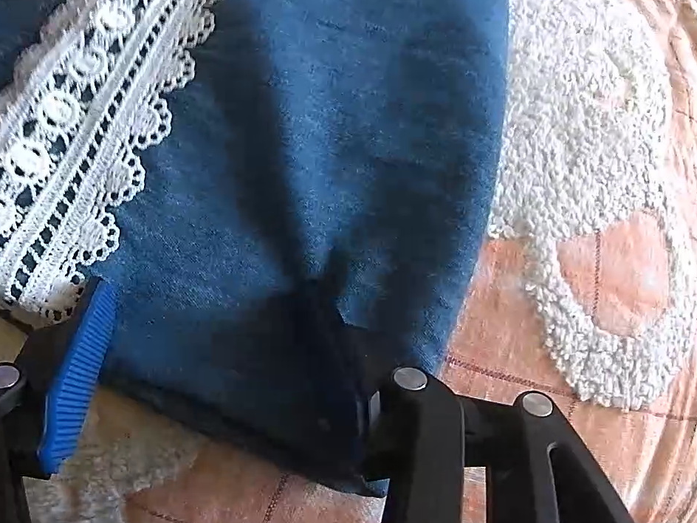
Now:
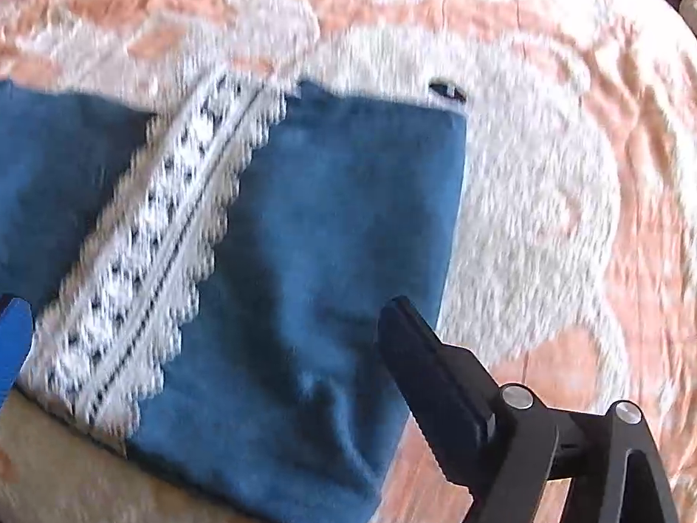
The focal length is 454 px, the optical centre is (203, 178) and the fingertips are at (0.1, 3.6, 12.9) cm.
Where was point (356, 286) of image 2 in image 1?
[387, 112]
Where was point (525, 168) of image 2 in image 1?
[572, 27]
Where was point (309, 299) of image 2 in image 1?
[324, 124]
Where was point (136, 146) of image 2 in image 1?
out of view
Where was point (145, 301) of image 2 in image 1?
[96, 119]
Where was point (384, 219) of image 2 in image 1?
[420, 36]
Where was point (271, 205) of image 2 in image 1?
[272, 6]
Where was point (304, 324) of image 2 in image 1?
[316, 158]
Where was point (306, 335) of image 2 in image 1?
[318, 174]
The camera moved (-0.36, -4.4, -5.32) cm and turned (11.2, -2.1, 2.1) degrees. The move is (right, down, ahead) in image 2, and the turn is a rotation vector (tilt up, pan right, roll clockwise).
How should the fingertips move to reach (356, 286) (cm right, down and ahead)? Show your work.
Match in image 1: (387, 112)
Lens distortion: too large to triangulate
Depth by eye ≈ 17.6 cm
Right of the camera ≈ 6.3 cm
Down from the camera ≈ 4.5 cm
Offset = (right, down, depth) − fingertips = (6.3, 4.5, 17.6) − (0.1, 3.6, 12.9) = (6.2, 0.9, 4.7) cm
Between the fingers? no
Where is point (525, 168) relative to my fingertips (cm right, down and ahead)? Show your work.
Match in image 1: (572, 27)
Lens distortion: too large to triangulate
Depth by eye ≈ 22.1 cm
Right of the camera ≈ 19.2 cm
Down from the camera ≈ -0.5 cm
Offset = (right, down, depth) − fingertips = (19.2, -0.5, 22.1) − (0.1, 3.6, 12.9) = (19.1, -4.1, 9.2) cm
Between the fingers? no
